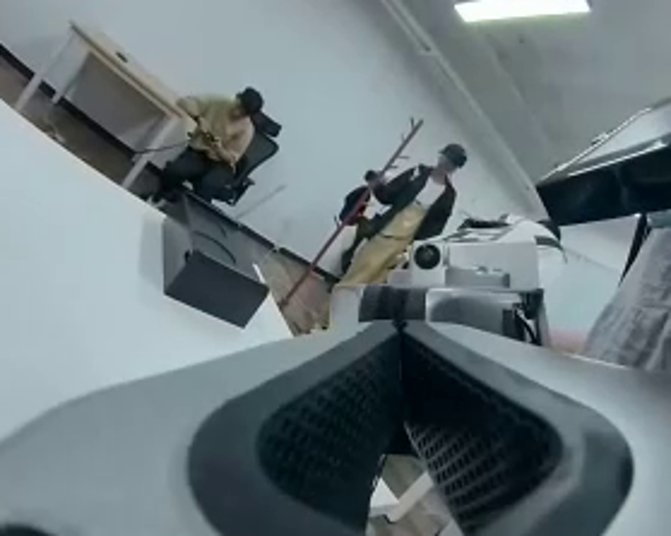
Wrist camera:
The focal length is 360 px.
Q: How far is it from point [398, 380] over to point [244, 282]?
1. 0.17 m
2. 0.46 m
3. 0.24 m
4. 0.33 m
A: 2
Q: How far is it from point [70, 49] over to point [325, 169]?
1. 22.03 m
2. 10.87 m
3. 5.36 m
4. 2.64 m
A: 4
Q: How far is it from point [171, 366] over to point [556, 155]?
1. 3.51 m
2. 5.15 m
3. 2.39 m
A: 2
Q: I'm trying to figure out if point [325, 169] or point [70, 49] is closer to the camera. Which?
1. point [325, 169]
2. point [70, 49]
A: 2
